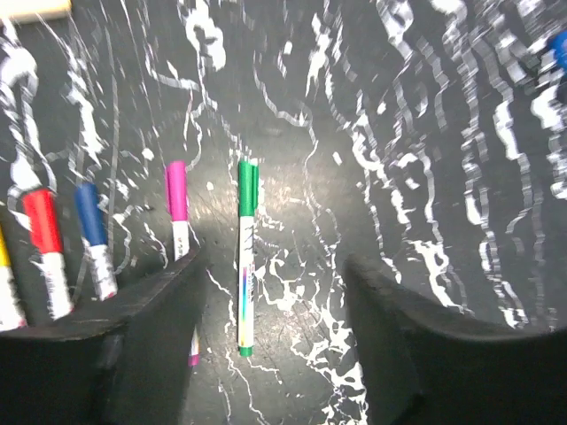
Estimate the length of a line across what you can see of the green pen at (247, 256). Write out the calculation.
True size ≈ 14.3 cm
Edge pixels: (246, 356), (249, 160)
Size in the image = √((249 - 246)² + (356 - 160)²) = 196 px
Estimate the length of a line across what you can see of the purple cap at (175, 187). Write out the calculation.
True size ≈ 4.1 cm
Edge pixels: (175, 161), (177, 220)
Size in the image = √((177 - 175)² + (220 - 161)²) = 59 px
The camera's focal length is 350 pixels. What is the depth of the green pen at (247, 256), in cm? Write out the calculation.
Distance = focal length × true size / size in the image = 350 × 14.3 / 196 = 25.5 cm
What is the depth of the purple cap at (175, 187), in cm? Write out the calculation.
Distance = focal length × true size / size in the image = 350 × 4.1 / 59 = 24.3 cm
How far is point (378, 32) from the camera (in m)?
0.291
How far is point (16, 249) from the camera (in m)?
0.225
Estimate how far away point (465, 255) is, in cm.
29.8
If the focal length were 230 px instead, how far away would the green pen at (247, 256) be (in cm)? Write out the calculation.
Distance = focal length × true size / size in the image = 230 × 14.3 / 196 = 16.8 cm
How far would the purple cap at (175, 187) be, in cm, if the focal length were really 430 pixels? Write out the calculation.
Distance = focal length × true size / size in the image = 430 × 4.1 / 59 = 29.9 cm
